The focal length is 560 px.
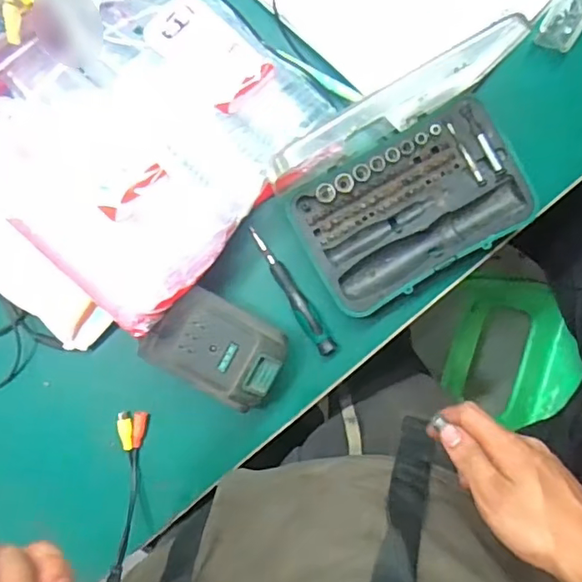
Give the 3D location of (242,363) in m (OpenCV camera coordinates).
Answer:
(-0.039, 0.059, 0.450)

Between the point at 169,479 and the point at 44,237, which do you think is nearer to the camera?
the point at 44,237

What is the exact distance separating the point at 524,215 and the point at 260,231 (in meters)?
0.23

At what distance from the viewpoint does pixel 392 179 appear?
482mm

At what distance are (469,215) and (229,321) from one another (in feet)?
0.77

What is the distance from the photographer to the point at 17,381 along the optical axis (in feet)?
1.65

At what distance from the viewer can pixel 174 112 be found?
0.45 meters

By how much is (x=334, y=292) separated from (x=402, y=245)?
0.255 ft

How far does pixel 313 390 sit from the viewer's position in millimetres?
513

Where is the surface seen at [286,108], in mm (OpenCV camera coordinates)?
(-4, -150, 459)

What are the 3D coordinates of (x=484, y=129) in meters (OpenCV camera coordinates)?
(0.166, -0.138, 0.477)

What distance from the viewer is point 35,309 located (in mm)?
470

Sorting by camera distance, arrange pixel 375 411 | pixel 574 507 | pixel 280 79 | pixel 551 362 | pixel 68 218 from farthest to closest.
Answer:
1. pixel 551 362
2. pixel 375 411
3. pixel 280 79
4. pixel 68 218
5. pixel 574 507

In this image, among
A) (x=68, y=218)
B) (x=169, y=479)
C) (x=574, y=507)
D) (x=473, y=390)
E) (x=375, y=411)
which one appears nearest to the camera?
(x=574, y=507)

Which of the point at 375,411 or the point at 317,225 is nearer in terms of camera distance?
the point at 317,225

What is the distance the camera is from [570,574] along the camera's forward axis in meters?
0.34

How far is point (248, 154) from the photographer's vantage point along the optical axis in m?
0.47

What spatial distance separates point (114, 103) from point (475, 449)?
374 millimetres

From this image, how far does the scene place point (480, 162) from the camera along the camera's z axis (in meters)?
0.48

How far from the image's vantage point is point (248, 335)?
451 millimetres

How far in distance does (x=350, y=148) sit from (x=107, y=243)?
0.22 meters

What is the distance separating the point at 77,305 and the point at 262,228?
0.568 ft

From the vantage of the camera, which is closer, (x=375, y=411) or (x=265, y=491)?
(x=265, y=491)
